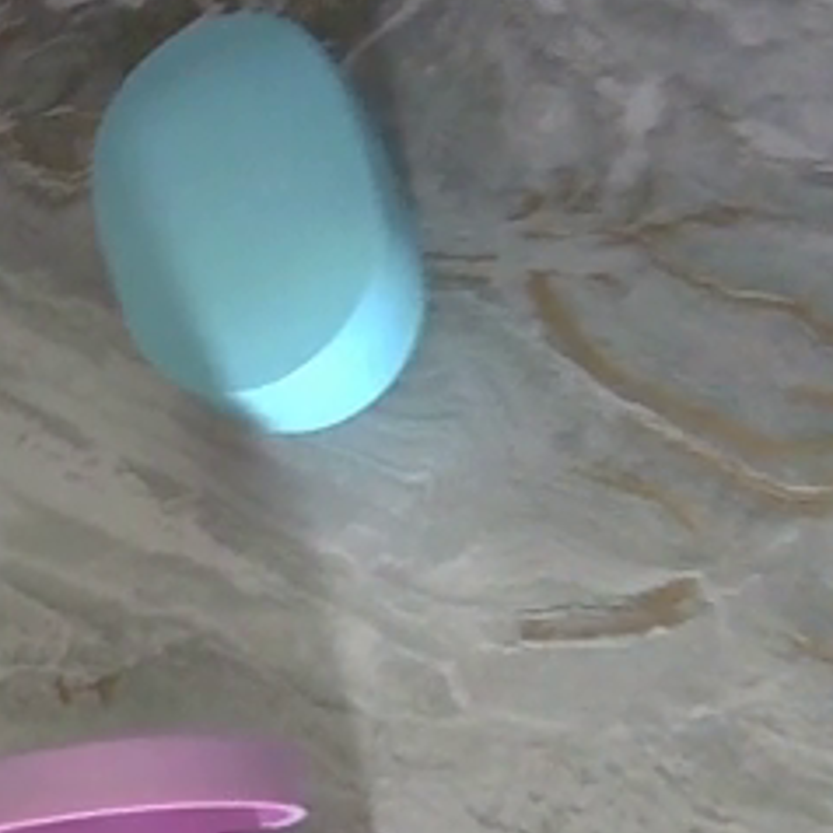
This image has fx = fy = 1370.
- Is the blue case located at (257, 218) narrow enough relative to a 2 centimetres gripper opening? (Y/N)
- N
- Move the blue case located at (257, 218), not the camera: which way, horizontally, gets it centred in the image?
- right
